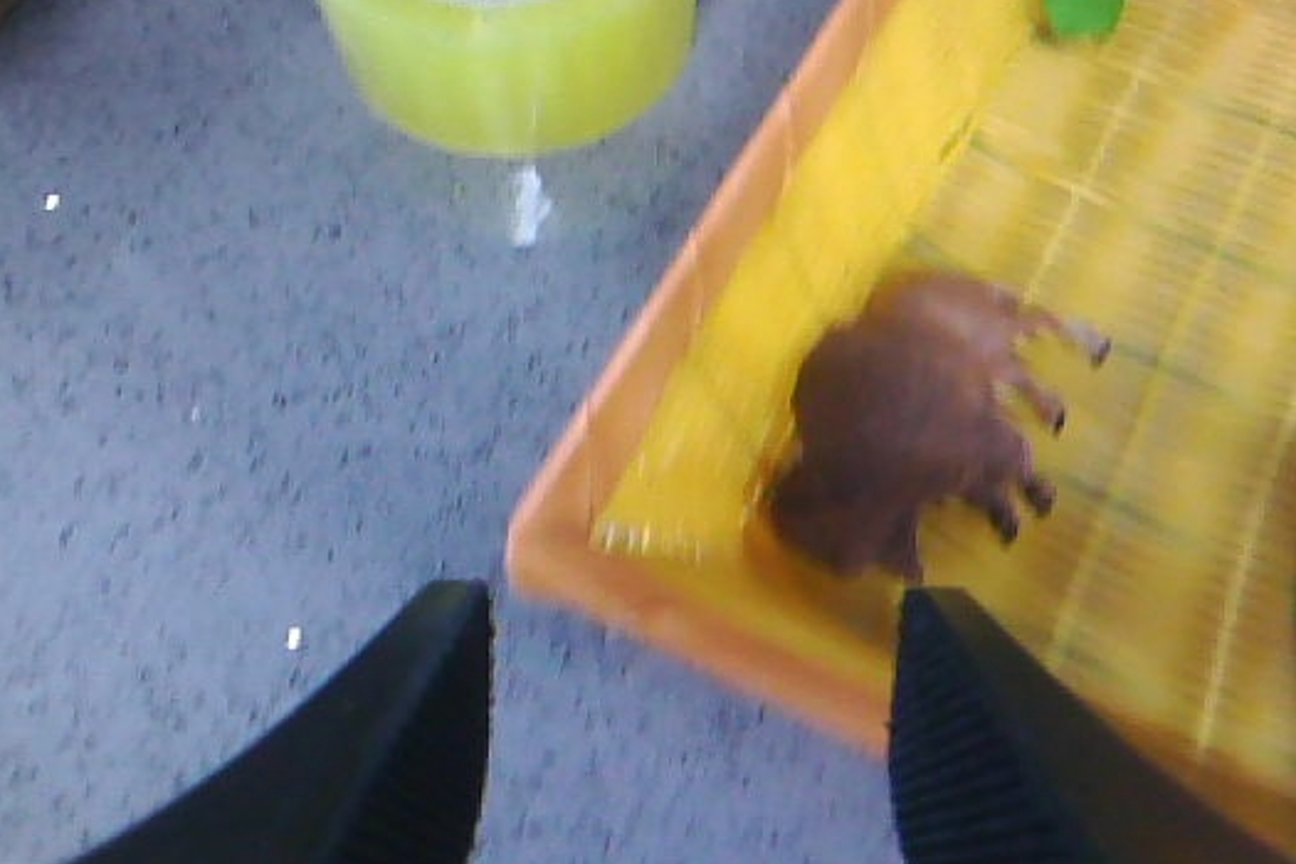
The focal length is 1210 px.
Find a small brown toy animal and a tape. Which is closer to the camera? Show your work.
Small brown toy animal: pixel (904, 425), depth ≈ 26.2 cm
Tape: pixel (524, 70), depth ≈ 31.9 cm
Compare the depths: 26.2 < 31.9
Closer to the camera: small brown toy animal
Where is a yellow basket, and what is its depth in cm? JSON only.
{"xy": [1242, 181], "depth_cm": 33.7}
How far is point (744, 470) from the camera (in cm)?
26.8
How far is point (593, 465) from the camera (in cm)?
21.9
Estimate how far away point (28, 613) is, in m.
0.287
